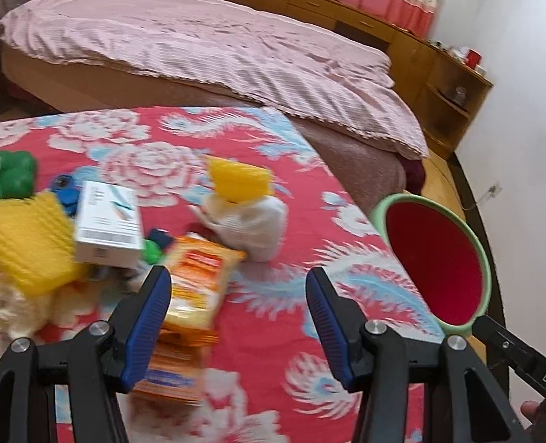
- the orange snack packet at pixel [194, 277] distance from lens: 16.3 centimeters
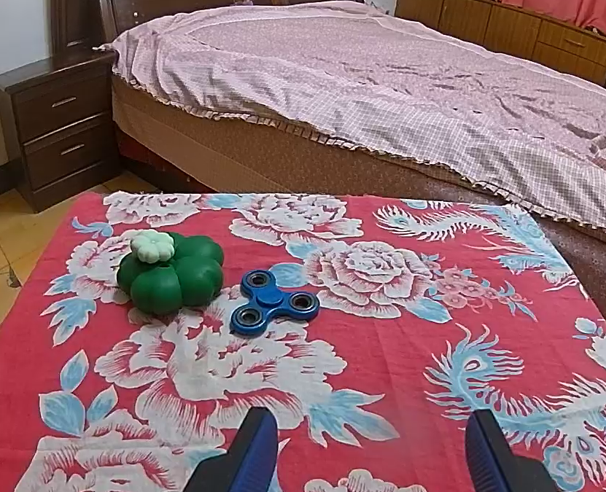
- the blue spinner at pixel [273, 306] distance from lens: 35.4 centimeters
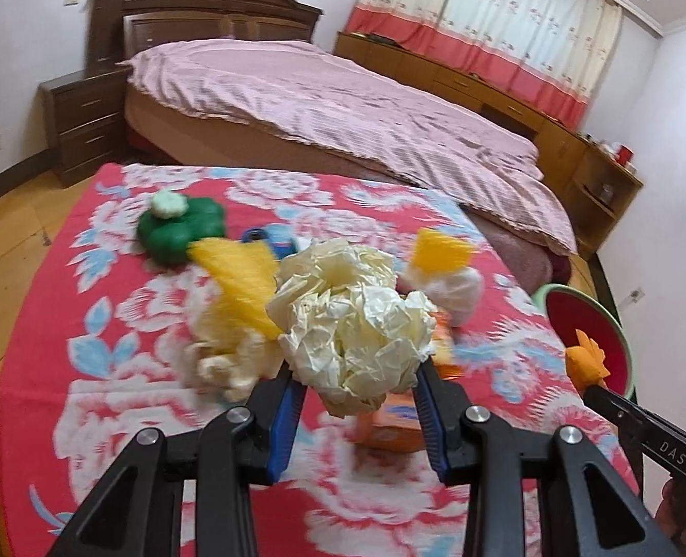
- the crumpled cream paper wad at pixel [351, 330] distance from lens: 9.5 centimeters
